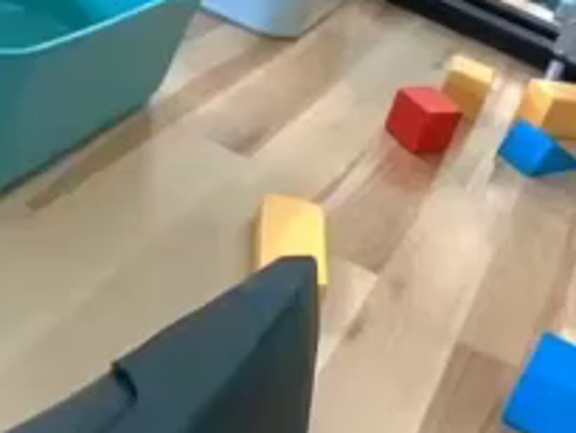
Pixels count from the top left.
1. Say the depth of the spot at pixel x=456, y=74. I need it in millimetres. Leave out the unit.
586
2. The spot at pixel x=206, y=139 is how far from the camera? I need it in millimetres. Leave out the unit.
480
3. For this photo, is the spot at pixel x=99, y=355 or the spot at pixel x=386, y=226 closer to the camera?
spot at pixel x=99, y=355
